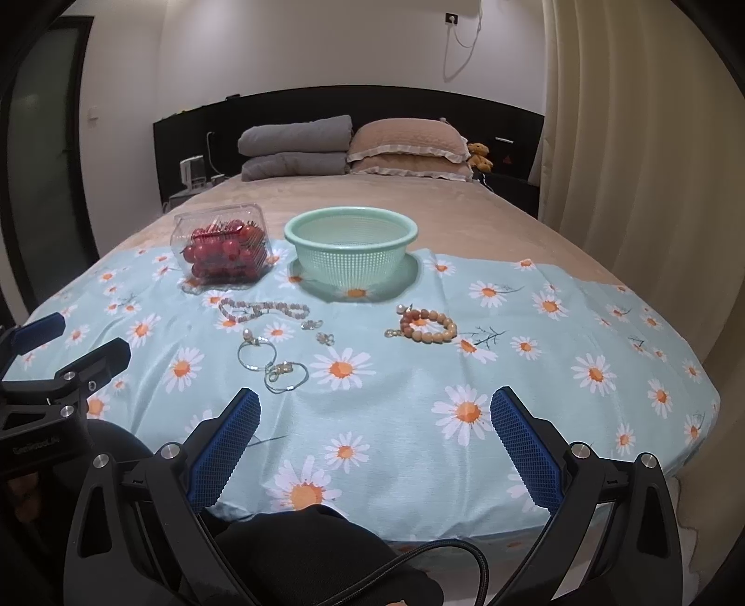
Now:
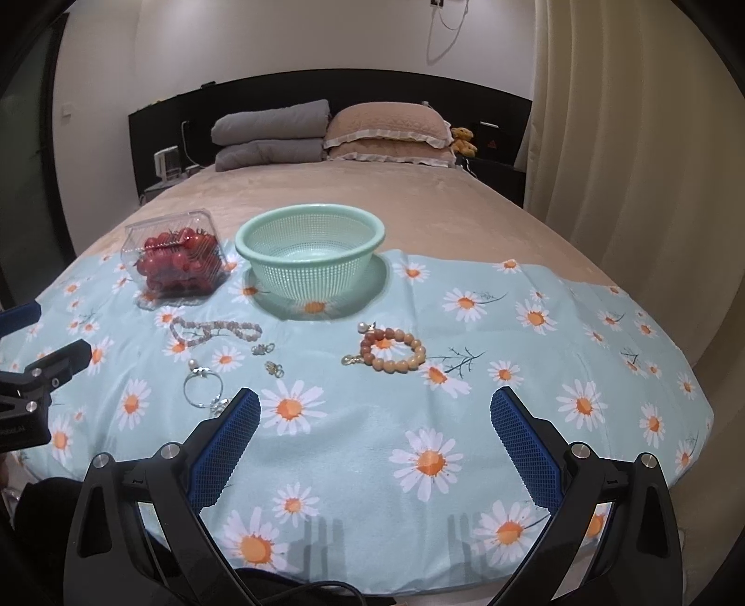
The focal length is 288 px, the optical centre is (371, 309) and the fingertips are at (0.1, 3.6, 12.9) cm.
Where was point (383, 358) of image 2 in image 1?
[421, 331]
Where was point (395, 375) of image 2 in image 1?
[432, 345]
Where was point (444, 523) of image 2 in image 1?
[482, 467]
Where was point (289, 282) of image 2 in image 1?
[336, 269]
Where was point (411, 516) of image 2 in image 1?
[453, 460]
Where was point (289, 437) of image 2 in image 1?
[343, 391]
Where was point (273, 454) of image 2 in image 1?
[327, 407]
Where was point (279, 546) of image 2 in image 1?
[330, 492]
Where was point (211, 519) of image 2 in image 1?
[262, 469]
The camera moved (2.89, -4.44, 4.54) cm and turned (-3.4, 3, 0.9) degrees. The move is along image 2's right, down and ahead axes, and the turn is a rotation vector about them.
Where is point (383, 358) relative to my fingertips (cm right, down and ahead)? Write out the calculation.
Match in image 1: (421, 331)
Lens distortion: small
With the camera's turn undone = (421, 331) rotated by (3.4, -3, -0.9) degrees = (406, 313)
Disparity in y = 313 - 358 = -45 px
Pixels from centre = 313 - 309 = 4 px
Depth = (focal length · move down - pixels from centre · move ahead) / disparity = (288 · (-4.44) - 4 · 4.54) / (-45) = (-1278.72 - 18.16) / (-45) = -1296.88 / (-45) = 28.8 cm
Right of the camera = (x - centre x) · depth / focal length = (383 - 371) · 28.8 / 288 = 1.2 cm
Down from the camera = (y - centre y) · depth / focal length = (358 - 309) · 28.8 / 288 = 4.9 cm
From the fingertips = (right, down, depth) - fingertips = (1.2, 4.9, 28.8) - (0.1, 3.6, 12.9) = (1.1, 1.3, 15.9) cm
Between the fingers? no
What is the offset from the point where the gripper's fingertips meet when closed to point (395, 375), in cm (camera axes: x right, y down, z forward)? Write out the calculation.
Match in image 1: (432, 345)
Lens distortion: small
With the camera's turn undone = (432, 345) rotated by (3.4, -3, -0.9) degrees = (417, 327)
Disparity in y = 327 - 375 = -48 px
Pixels from centre = 327 - 309 = 18 px
Depth = (focal length · move down - pixels from centre · move ahead) / disparity = (288 · (-4.44) - 18 · 4.54) / (-48) = (-1278.72 - 81.72) / (-48) = -1360.44 / (-48) = 28.3 cm
Right of the camera = (x - centre x) · depth / focal length = (395 - 371) · 28.3 / 288 = 2.4 cm
Down from the camera = (y - centre y) · depth / focal length = (375 - 309) · 28.3 / 288 = 6.5 cm
From the fingertips = (right, down, depth) - fingertips = (2.4, 6.5, 28.3) - (0.1, 3.6, 12.9) = (2.3, 2.9, 15.4) cm
Between the fingers? no
